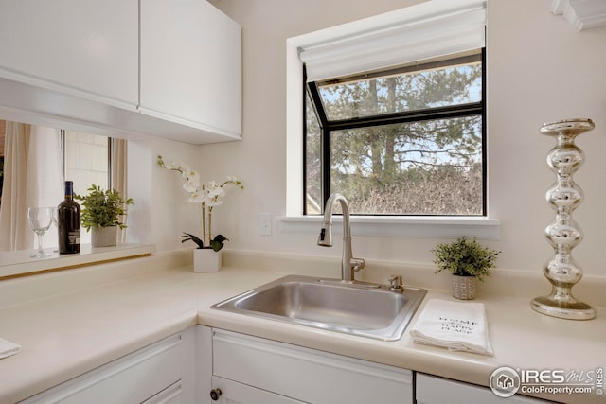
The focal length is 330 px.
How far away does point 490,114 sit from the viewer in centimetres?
126

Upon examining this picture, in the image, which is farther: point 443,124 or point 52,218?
point 443,124

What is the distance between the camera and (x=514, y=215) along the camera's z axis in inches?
48.1

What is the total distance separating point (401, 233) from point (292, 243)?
1.76 ft

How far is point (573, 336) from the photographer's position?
2.72 feet

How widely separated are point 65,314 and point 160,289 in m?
0.34

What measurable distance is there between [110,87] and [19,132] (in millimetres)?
1604

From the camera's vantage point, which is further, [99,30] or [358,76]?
[358,76]

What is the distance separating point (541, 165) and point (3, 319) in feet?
5.94

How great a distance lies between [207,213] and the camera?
6.08ft

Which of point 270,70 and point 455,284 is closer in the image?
point 455,284

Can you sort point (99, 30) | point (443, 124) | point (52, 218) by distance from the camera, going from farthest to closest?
point (443, 124) > point (52, 218) > point (99, 30)

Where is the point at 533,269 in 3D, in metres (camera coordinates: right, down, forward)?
(0.84, 0.24, 1.19)

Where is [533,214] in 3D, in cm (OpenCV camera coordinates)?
(84, 4, 119)

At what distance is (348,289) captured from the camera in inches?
52.5

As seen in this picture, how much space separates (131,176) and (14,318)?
2.81 feet

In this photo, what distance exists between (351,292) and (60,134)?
2.34 metres

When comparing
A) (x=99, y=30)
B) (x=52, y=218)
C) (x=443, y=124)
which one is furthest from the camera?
(x=443, y=124)

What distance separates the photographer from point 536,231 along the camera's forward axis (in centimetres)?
119

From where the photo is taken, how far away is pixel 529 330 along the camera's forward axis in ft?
2.85

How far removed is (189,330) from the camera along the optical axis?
3.36ft

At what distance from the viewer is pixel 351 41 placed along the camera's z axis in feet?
5.34

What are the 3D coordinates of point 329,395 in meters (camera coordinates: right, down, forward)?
(0.07, 0.50, 0.85)
